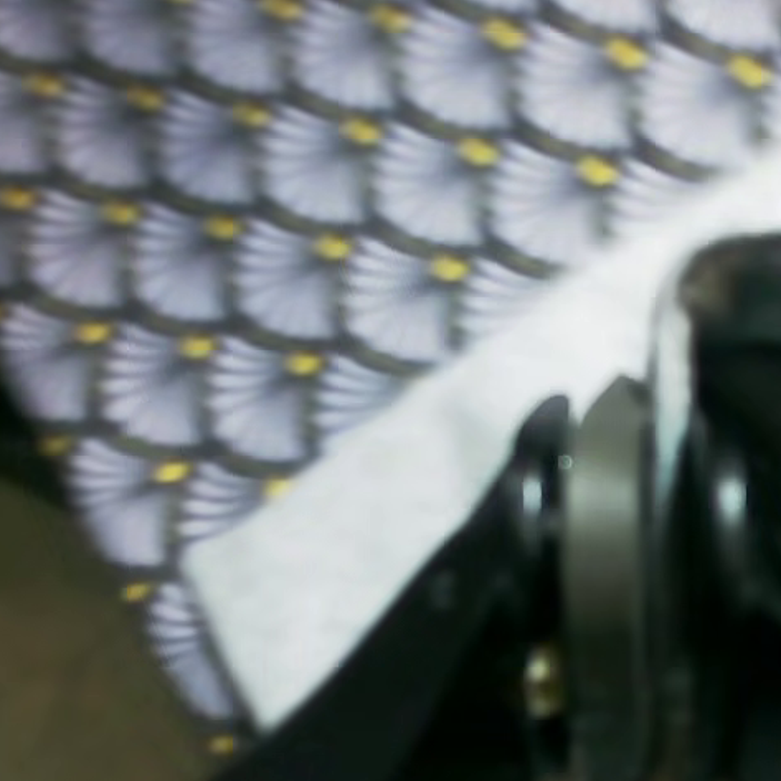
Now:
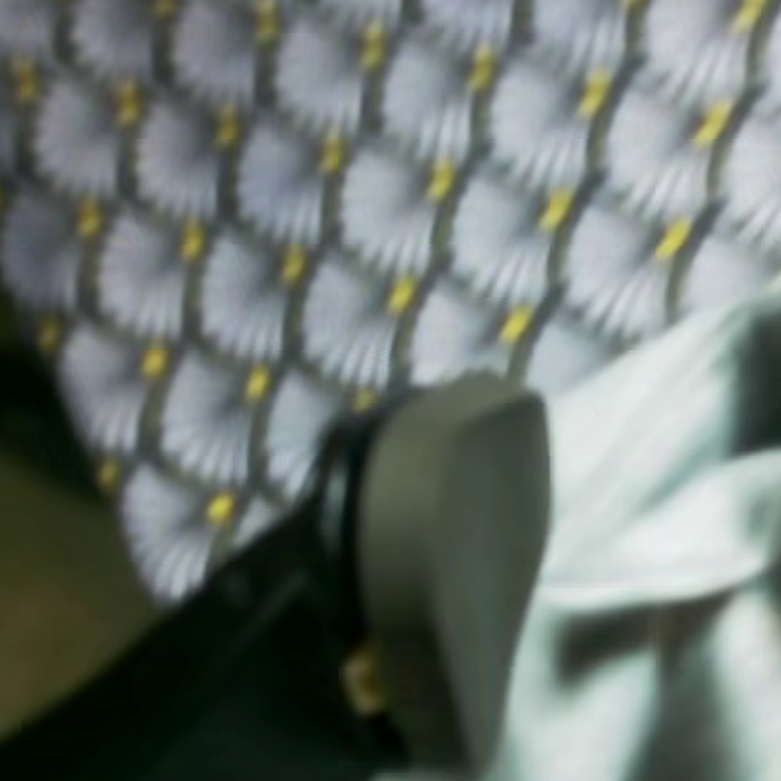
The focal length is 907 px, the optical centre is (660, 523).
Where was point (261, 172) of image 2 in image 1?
[181, 150]
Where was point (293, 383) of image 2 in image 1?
[227, 357]
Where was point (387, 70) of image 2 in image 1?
[299, 38]
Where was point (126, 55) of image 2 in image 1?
[42, 49]
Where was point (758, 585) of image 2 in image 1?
hidden
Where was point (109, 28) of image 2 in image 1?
[24, 26]
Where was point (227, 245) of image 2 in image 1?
[155, 226]
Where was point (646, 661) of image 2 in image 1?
moved
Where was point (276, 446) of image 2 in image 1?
[216, 420]
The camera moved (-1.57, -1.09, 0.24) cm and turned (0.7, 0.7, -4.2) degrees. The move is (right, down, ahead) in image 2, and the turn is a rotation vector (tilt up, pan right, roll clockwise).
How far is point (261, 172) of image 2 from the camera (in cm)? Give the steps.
In image 1: (181, 150)
Lens distortion: small
With the camera's turn undone = (181, 150) rotated by (-0.7, -0.7, 4.2) degrees = (198, 126)
Shift in x = 198 - 261 = -63 px
Pixels from centre = 198 - 660 = -462 px
Depth = (focal length * move right - pixels from centre * move ahead) / shift = (907 * (-1.57) - (-462) * 0.24) / (-63) = (-1423.99 - (-110.88)) / (-63) = -1313.11 / (-63) = 20.8 cm
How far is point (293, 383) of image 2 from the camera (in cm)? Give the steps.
In image 1: (227, 357)
Lens distortion: small
With the camera's turn undone = (227, 357) rotated by (-0.7, -0.7, 4.2) degrees = (227, 336)
Shift in x = 227 - 293 = -66 px
Pixels from centre = 227 - 660 = -433 px
Depth = (focal length * move right - pixels from centre * move ahead) / shift = (907 * (-1.57) - (-433) * 0.24) / (-66) = (-1423.99 - (-103.92)) / (-66) = -1320.07 / (-66) = 20.0 cm
